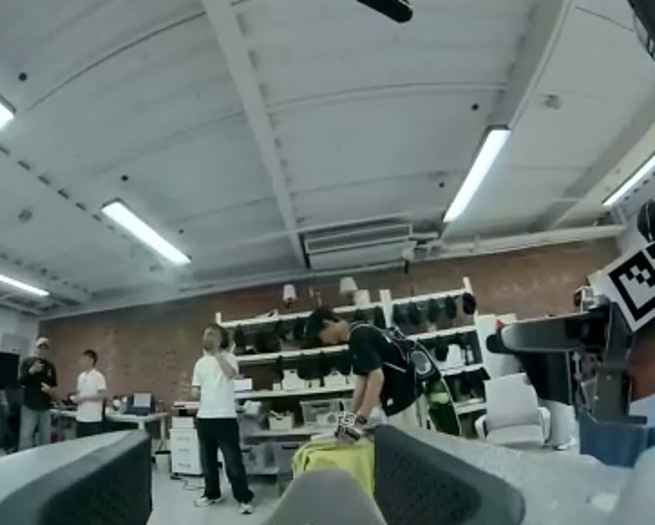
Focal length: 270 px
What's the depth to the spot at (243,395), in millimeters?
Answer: 2845 millimeters.
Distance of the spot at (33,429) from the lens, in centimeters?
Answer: 173.2 centimeters.
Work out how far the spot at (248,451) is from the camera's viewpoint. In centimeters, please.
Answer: 247.8 centimeters.
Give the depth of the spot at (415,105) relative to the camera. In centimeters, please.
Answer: 205.5 centimeters.
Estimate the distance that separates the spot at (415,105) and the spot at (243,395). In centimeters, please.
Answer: 334.0 centimeters.
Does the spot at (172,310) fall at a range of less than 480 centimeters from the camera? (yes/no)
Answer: Yes.
